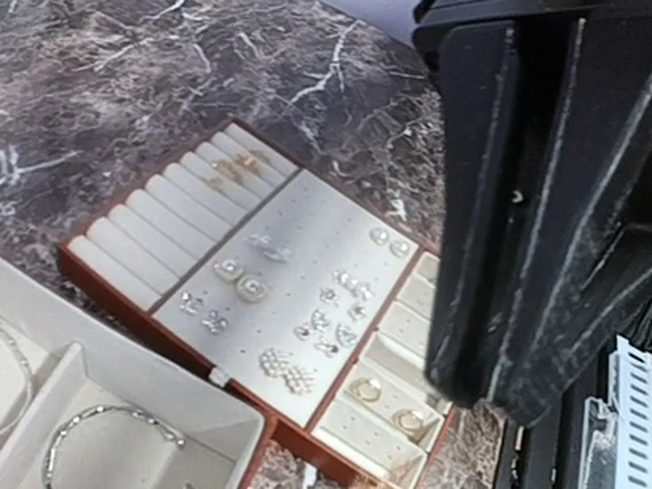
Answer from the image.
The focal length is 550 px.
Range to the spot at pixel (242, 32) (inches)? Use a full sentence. The estimated depth of the spot at pixel (242, 32) from the camera is 18.5 in.
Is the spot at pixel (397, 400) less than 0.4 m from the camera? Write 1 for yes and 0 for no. 1
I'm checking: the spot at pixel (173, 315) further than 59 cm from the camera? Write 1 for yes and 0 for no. 0
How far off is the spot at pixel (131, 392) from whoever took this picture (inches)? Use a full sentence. The z-distance from the camera to the spot at pixel (131, 392) is 8.9 in.
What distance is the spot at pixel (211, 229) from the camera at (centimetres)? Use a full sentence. Relative to the camera, the spot at pixel (211, 229) sits at a depth of 29.4 cm.
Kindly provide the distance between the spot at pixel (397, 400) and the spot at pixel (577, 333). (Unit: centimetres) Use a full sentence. The real-world distance between the spot at pixel (397, 400) and the spot at pixel (577, 333) is approximately 18.0 cm.
